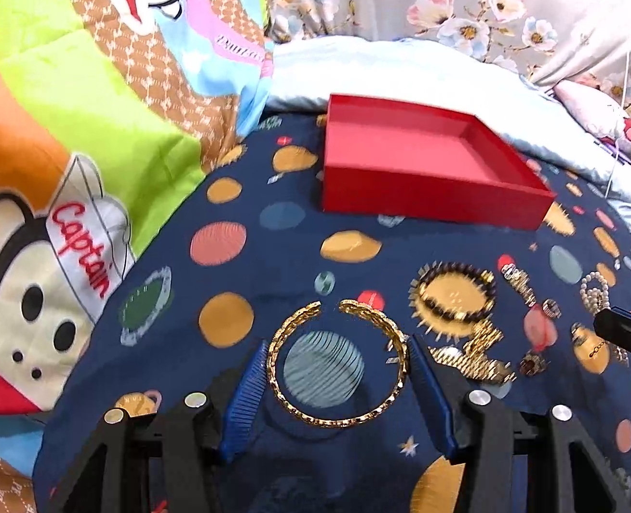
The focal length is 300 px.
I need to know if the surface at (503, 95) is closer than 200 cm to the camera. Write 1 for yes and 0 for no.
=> 1
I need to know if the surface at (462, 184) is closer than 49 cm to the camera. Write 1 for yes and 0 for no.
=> 1
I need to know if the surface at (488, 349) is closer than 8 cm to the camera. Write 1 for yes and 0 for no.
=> 0
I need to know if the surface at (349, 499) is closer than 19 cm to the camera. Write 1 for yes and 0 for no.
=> 1
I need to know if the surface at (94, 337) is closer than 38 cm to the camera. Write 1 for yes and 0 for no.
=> 1
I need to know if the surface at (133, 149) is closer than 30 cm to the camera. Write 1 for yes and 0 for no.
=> 1
